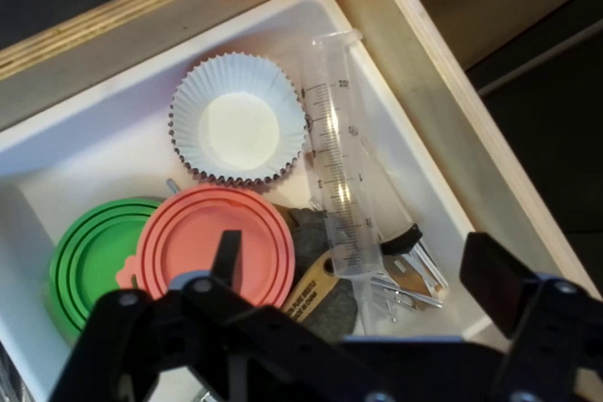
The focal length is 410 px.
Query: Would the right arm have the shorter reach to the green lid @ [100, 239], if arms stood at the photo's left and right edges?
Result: no
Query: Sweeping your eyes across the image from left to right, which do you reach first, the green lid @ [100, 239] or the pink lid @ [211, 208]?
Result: the green lid
